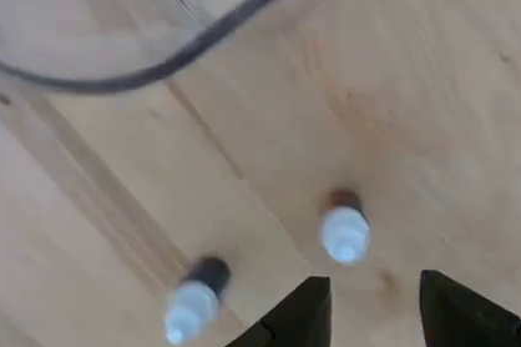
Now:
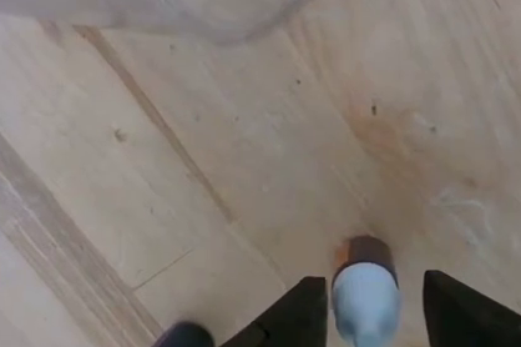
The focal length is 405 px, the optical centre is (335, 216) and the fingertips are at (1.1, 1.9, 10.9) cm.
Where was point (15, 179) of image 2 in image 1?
[71, 146]
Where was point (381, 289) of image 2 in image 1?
[355, 223]
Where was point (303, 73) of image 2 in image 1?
[298, 69]
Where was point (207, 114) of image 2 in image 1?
[224, 97]
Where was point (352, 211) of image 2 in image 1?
[332, 170]
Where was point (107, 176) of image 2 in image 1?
[145, 143]
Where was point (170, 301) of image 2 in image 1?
[195, 239]
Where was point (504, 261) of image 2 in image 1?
[443, 205]
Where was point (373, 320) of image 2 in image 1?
[348, 248]
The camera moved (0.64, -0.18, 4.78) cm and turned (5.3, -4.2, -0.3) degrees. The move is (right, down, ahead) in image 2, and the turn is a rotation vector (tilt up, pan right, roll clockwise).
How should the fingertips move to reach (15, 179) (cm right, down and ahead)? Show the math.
In image 1: (71, 146)
Lens distortion: small
With the camera's turn undone = (71, 146) rotated by (-5.3, 4.2, 0.3) degrees = (114, 185)
Shift in x = 114 - 15 = 99 px
Pixels from centre = 114 - 335 = -221 px
Depth = (focal length · move right - pixels from centre · move ahead) / shift = (405 · 0.64 - (-221) · 4.78) / 99 = (259.2 - (-1056.38)) / 99 = 1315.58 / 99 = 13.3 cm
Right of the camera ≈ -10.7 cm
Down from the camera ≈ -1.2 cm
Offset = (right, down, depth) - fingertips = (-10.7, -1.2, 13.3) - (1.1, 1.9, 10.9) = (-11.8, -3.1, 2.4) cm
If I closed now, would that point be between the fingertips? no
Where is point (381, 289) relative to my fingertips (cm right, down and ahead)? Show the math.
In image 1: (355, 223)
Lens distortion: small
With the camera's turn undone = (355, 223) rotated by (-5.3, 4.2, 0.3) degrees = (385, 261)
Shift in y = 261 - 289 = -28 px
Pixels from centre = 261 - 216 = 45 px
Depth = (focal length · move down - pixels from centre · move ahead) / shift = (405 · (-0.18) - 45 · 4.78) / (-28) = (-72.9 - 215.1) / (-28) = -288 / (-28) = 10.3 cm
Right of the camera = (x - centre x) · depth / focal length = (381 - 335) · 10.3 / 405 = 1.2 cm
Down from the camera = (y - centre y) · depth / focal length = (289 - 216) · 10.3 / 405 = 1.9 cm
Offset = (right, down, depth) - fingertips = (1.2, 1.9, 10.3) - (1.1, 1.9, 10.9) = (0.1, 0.0, -0.6) cm
If I closed now, would that point be between the fingertips? yes
